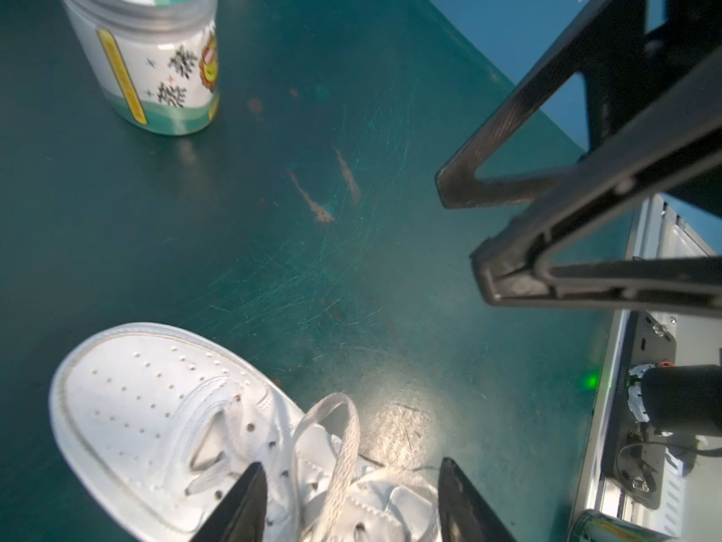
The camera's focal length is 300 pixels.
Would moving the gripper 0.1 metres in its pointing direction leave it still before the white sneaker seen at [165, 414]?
no
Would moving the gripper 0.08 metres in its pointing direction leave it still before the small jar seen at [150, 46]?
yes
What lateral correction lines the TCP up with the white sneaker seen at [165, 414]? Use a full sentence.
Compared with the fingertips, the white sneaker seen at [165, 414] sits off to the side by 83 millimetres to the left.
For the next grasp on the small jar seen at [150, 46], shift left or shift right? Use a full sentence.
With the gripper as reference, the small jar seen at [150, 46] sits to the left.
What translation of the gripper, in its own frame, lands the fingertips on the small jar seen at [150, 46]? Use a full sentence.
You'd move 107 millimetres to the left, 129 millimetres up and 148 millimetres forward.
